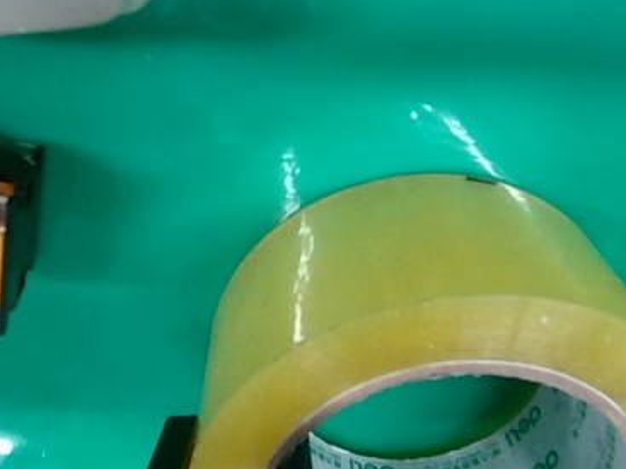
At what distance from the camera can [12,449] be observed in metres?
0.19

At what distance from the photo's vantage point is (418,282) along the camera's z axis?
117 mm

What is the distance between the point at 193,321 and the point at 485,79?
3.66 inches

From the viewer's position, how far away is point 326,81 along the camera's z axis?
0.14 m

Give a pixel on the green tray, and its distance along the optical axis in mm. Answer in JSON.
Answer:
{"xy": [307, 12], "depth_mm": 134}

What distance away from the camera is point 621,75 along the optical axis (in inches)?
5.80

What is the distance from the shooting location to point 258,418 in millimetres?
122

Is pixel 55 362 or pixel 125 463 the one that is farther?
pixel 125 463

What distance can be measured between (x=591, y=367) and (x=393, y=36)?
75mm

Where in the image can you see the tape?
[452, 377]

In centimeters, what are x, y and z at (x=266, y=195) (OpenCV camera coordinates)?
(-1.1, -0.9, 15.5)

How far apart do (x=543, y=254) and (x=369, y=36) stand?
5.6 centimetres

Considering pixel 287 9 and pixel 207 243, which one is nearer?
pixel 287 9

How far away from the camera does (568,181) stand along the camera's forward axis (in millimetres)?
160

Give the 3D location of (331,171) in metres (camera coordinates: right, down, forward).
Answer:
(0.004, -0.015, 0.153)

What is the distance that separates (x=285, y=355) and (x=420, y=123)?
0.210ft

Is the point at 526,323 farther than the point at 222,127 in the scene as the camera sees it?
No

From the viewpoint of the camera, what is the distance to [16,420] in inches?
7.26

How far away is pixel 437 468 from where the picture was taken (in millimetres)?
193
